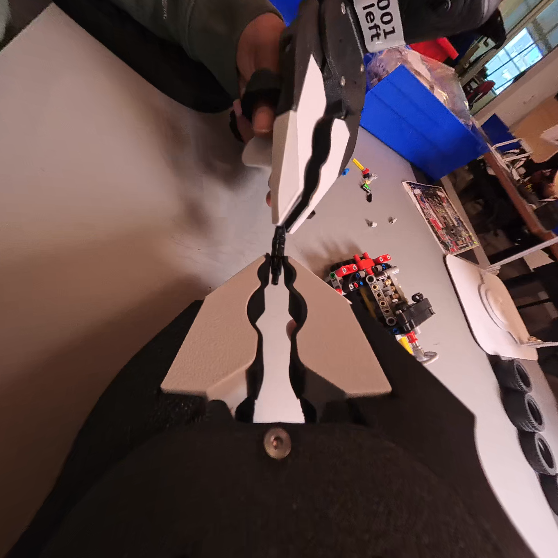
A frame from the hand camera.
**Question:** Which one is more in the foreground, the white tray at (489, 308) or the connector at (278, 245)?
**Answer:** connector

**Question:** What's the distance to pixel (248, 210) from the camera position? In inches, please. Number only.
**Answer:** 9

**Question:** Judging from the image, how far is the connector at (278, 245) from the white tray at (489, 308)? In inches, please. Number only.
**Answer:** 17

